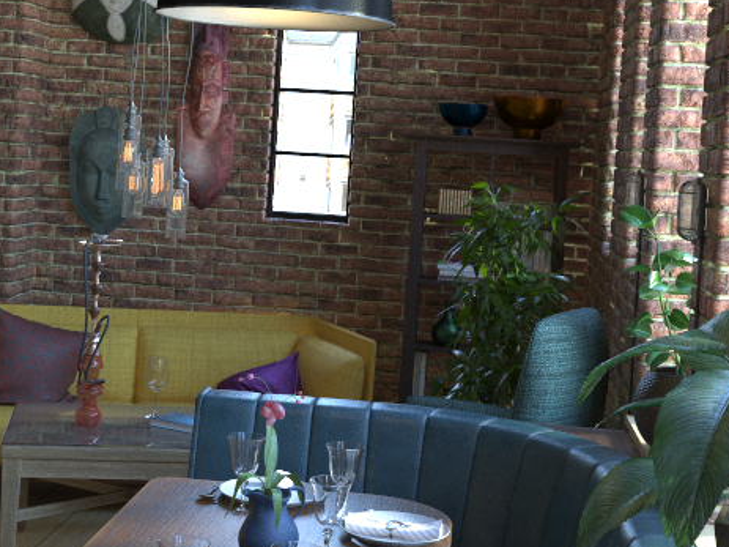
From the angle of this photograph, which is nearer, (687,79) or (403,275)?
(687,79)

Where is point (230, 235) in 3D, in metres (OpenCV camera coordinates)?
(-0.65, -0.19, 6.75)

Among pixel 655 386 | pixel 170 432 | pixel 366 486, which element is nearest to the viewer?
pixel 655 386

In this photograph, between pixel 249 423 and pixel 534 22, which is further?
pixel 534 22

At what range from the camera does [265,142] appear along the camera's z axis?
22.0 ft

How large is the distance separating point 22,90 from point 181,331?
135 centimetres

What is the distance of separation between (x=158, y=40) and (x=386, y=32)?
1.12 m

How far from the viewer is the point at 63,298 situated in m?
6.84

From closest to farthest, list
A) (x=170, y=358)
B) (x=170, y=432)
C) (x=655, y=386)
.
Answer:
1. (x=655, y=386)
2. (x=170, y=432)
3. (x=170, y=358)

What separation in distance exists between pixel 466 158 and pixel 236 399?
2.72 metres

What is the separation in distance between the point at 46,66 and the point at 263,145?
3.75 ft

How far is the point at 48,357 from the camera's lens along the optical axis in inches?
239

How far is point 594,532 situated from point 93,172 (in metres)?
4.67

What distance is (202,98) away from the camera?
654 cm

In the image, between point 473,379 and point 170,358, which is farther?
point 170,358

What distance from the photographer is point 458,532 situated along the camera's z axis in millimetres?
4047

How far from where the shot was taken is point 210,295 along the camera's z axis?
678 cm

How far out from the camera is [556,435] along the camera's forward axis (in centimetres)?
395

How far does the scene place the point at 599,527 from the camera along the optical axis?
2.43m

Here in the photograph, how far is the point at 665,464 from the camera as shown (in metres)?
2.26

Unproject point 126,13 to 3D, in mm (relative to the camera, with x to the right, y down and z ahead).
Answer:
(-1146, -1248, 6570)

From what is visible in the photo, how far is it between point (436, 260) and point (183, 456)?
6.93 ft

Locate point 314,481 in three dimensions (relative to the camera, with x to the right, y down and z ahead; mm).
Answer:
(-112, 462, 3165)
